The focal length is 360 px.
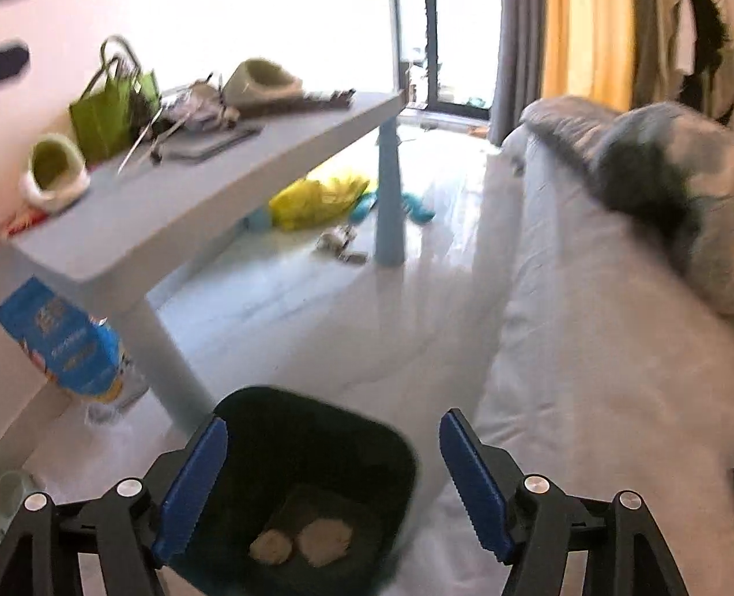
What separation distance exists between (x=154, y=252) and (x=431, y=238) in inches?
34.79

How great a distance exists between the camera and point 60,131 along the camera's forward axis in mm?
460

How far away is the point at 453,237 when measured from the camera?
1066 mm

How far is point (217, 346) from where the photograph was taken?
0.76 m

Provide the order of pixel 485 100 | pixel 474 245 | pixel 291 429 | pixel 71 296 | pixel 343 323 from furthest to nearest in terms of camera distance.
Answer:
pixel 485 100 → pixel 474 245 → pixel 343 323 → pixel 291 429 → pixel 71 296

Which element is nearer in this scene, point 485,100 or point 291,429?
point 291,429

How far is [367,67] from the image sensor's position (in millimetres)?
1624

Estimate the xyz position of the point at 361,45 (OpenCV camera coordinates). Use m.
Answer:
(0.009, -1.319, 1.504)

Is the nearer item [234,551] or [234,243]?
[234,551]

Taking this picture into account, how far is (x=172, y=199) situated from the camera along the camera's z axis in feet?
1.06

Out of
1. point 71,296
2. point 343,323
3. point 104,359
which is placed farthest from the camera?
point 343,323

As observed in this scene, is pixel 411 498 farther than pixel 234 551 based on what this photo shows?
No

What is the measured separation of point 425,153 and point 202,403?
62.03 inches

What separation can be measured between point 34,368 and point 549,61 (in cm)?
220.5

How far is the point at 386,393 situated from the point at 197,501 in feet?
2.02

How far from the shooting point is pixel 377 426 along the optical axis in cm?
32.2

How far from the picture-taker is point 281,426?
391 mm

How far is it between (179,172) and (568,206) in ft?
1.57

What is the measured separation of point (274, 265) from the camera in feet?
3.21

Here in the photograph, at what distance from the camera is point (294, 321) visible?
81.7 cm

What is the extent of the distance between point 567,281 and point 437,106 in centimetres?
219.3

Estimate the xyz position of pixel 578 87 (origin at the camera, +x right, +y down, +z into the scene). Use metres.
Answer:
(1.035, -1.019, 1.255)

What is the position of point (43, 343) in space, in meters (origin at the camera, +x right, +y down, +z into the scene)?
(-0.616, 0.077, 0.463)
